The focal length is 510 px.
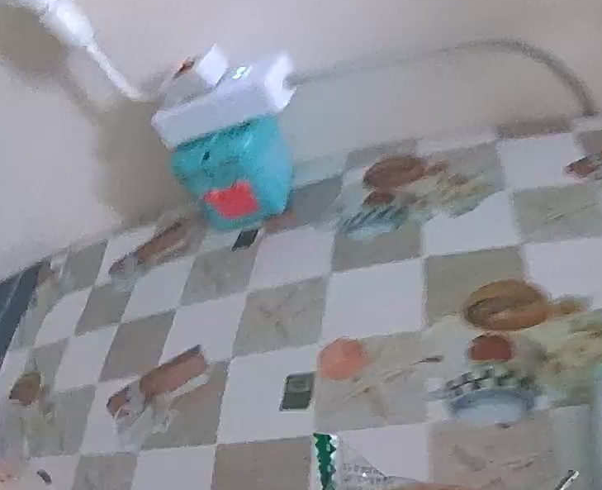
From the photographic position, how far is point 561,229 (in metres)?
0.315

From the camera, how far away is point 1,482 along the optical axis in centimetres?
14.6

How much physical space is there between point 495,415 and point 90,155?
0.465 metres

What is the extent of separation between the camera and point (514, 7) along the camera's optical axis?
36.1 cm

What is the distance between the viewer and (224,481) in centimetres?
27.5

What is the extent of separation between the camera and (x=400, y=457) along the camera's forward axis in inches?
9.54

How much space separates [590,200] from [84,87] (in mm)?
454

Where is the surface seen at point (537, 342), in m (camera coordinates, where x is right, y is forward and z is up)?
(0.132, 0.259, -0.052)

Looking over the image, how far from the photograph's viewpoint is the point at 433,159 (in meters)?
0.420

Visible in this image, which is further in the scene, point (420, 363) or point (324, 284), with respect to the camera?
point (324, 284)

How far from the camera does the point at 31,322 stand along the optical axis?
1.678 ft

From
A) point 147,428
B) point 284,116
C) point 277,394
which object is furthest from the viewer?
point 284,116

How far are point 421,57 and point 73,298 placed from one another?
0.404 m

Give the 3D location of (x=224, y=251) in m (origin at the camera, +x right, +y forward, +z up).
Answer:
(-0.066, 0.439, -0.004)

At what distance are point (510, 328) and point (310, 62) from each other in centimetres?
28.0

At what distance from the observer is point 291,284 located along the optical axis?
1.218 feet

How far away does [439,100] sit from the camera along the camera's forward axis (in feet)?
1.406

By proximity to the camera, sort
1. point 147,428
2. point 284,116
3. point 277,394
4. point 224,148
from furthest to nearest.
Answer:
point 284,116
point 224,148
point 147,428
point 277,394

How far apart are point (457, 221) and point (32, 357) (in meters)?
0.422

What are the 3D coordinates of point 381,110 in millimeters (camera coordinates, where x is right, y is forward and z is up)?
(65, 444, 123)

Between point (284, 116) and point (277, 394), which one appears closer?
point (277, 394)

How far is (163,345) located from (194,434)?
0.094 m
